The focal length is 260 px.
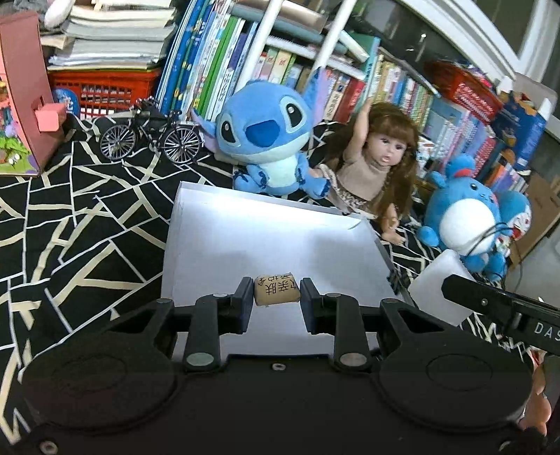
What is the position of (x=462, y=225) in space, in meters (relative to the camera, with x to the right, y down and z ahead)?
(0.390, 0.010, 0.455)

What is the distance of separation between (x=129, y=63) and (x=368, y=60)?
427 mm

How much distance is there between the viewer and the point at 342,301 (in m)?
0.10

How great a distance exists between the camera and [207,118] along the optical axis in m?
0.43

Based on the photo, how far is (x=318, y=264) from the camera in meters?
0.34

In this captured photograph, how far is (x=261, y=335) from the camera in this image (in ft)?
0.77

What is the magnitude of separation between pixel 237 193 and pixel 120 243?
6.52 inches

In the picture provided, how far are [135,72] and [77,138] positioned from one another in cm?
15.9

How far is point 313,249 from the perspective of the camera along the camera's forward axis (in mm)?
359

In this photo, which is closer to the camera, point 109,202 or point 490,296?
point 490,296

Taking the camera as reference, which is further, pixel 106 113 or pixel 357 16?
pixel 357 16

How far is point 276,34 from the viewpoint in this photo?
0.37 m

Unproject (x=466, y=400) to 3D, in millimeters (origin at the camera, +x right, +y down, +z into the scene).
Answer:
(41, 40, 35)

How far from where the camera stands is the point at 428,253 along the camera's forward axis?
48.8 centimetres

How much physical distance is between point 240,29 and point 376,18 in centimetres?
48.8

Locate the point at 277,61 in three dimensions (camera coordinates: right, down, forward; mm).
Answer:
(-1, -282, 401)

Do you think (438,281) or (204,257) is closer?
(438,281)

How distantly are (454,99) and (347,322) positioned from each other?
70.3 centimetres

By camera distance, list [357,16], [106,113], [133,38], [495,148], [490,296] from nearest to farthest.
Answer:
[490,296] → [133,38] → [106,113] → [357,16] → [495,148]

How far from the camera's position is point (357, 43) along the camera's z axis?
390 millimetres

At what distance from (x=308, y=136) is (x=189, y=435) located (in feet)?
1.27

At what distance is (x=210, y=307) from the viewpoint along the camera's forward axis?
88 millimetres

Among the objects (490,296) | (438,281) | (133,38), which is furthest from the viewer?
(133,38)
